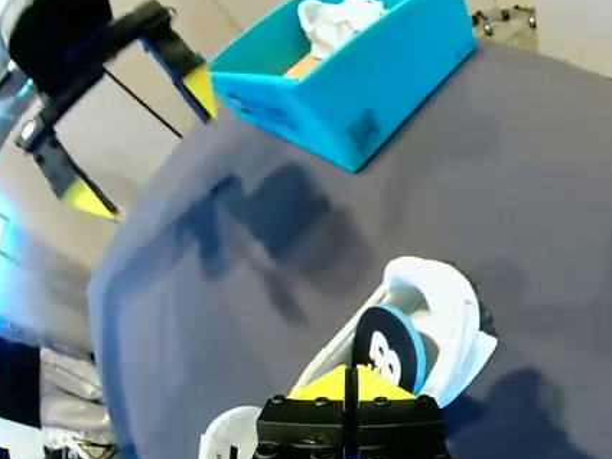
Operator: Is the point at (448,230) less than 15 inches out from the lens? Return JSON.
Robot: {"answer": true}
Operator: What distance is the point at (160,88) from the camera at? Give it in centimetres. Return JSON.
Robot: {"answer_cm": 128.2}
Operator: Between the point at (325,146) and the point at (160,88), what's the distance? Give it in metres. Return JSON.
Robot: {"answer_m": 1.347}
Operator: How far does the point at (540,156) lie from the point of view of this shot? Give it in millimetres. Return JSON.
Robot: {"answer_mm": 241}
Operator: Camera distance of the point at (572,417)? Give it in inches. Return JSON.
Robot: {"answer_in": 5.1}
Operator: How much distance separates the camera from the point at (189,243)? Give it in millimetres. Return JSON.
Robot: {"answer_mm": 492}
